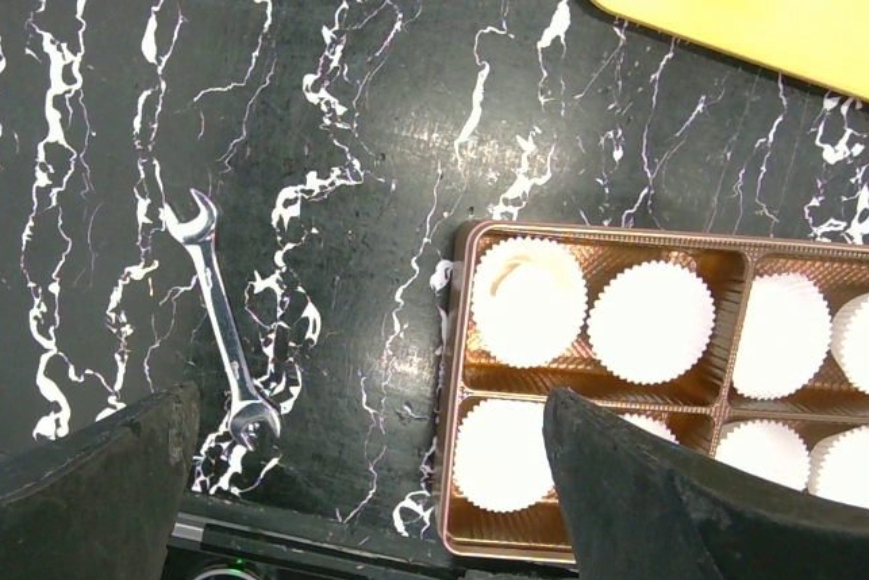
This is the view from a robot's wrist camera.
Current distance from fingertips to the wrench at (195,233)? roughly 26 cm
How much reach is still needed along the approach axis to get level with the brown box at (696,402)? roughly 11 cm
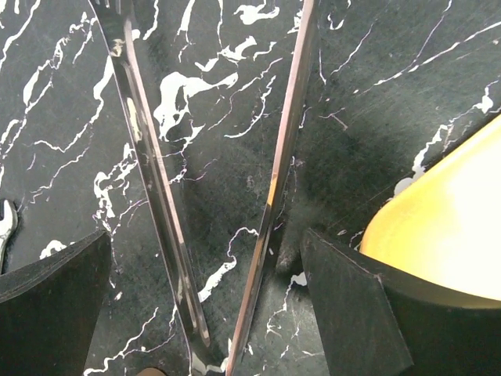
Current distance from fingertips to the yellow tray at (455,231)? roughly 10 cm
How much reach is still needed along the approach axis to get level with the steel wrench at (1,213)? roughly 8 cm
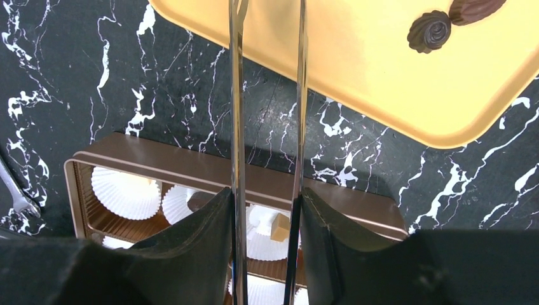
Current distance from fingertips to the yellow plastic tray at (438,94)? roughly 18 cm
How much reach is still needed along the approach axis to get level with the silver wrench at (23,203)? roughly 10 cm
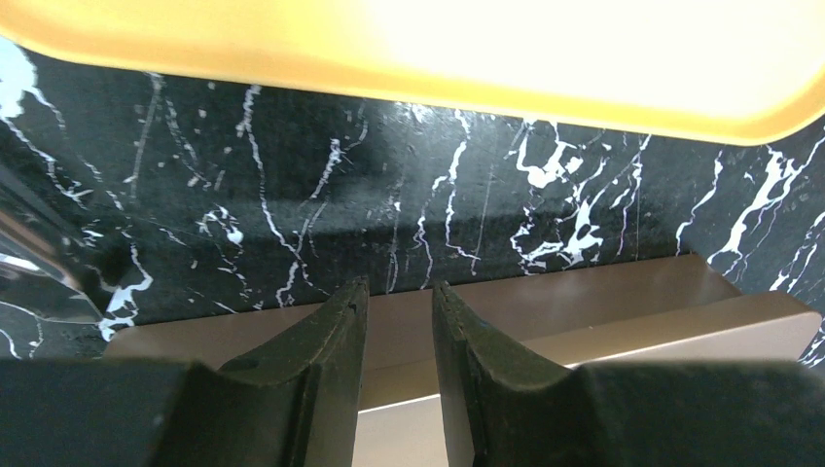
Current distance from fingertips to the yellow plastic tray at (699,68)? roughly 14 cm
